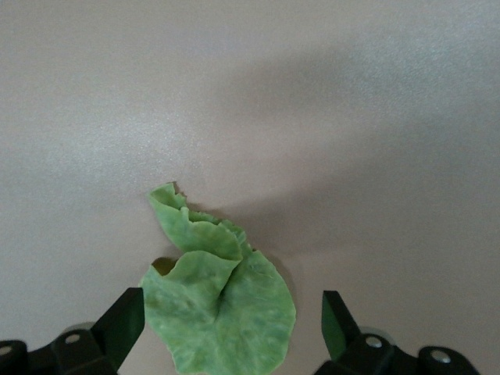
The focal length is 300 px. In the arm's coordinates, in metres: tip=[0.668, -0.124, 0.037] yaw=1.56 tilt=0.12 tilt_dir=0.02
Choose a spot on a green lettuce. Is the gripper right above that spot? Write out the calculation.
Green lettuce: at (219, 306)
Going straight down, the gripper lands at: (236, 275)
Offset right in the picture ≈ -0.012 m
Offset up in the picture ≈ -0.023 m
Picture right, in the arm's axes = (cos(yaw), sin(yaw)) = (cos(1.56), sin(1.56)) = (0.011, 1.000)
Picture up, in the arm's axes = (-sin(yaw), cos(yaw)) = (-1.000, 0.011)
Move = offset right * picture right + offset up * picture up = -0.012 * (0.011, 1.000) + (-0.023) * (-1.000, 0.011) = (0.023, -0.012) m
Target = tip + move = (0.668, -0.124) + (0.023, -0.012) = (0.691, -0.136) m
Length of the move = sqrt(0.023^2 + (-0.012)^2) = 0.026 m
Lined up (within 0.02 m)? 0.026 >= 0.02, so no
